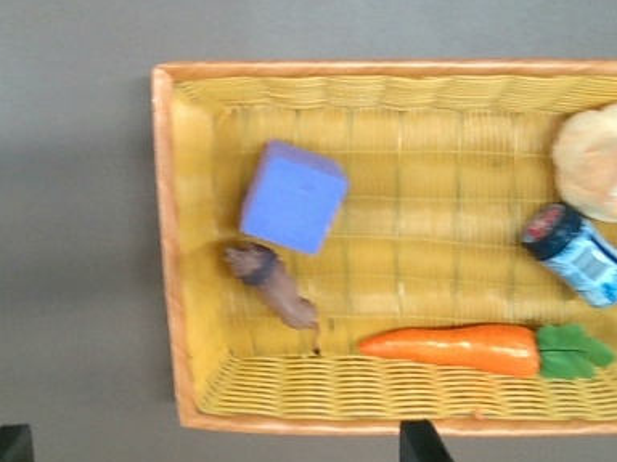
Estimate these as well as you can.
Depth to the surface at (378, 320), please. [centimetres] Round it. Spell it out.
fifty-four centimetres
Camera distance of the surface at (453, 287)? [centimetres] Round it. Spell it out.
fifty-four centimetres
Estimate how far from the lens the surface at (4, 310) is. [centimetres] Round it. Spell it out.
fifty-three centimetres
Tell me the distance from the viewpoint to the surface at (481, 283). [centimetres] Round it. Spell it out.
fifty-four centimetres
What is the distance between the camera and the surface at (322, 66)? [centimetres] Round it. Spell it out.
forty-three centimetres
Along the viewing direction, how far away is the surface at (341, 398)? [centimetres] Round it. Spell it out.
fifty-one centimetres
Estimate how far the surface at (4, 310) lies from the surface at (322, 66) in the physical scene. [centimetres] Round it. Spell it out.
thirty-five centimetres
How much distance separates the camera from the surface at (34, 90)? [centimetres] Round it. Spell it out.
forty-nine centimetres
